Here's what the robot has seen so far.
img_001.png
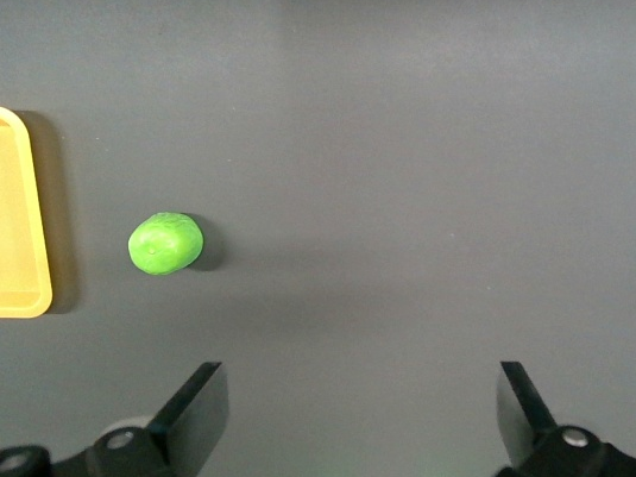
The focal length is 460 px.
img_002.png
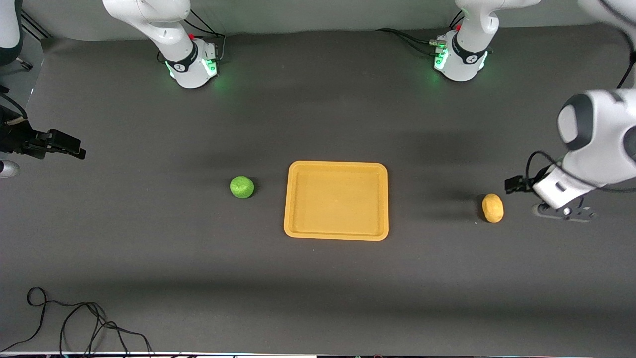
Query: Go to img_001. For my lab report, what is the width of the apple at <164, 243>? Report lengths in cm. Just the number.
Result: 8.3
